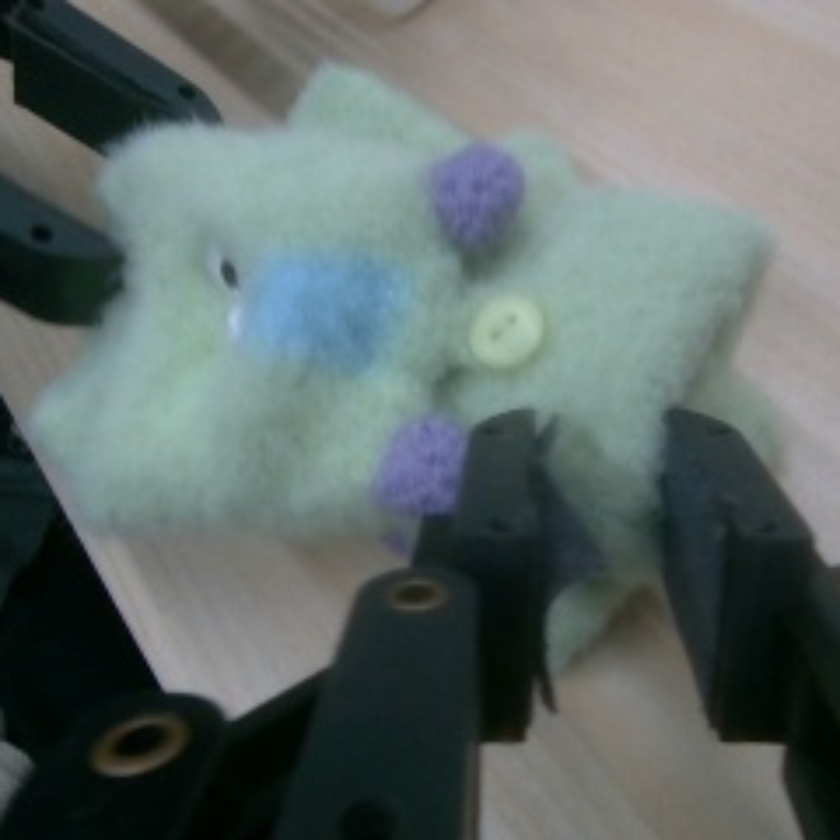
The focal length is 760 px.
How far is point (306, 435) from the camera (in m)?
0.122
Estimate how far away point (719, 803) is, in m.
0.114
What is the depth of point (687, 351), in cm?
9.9
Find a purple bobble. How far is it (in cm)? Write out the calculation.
Pixel: (421, 463)
Edges: (407, 516), (439, 419)
Size in the image = √((439 − 407)² + (516 − 419)²) = 102 px
True size ≈ 1.3 cm
Distance = focal length × true size ÷ size in the image = 760 × 1.3 ÷ 102 = 9.7 cm
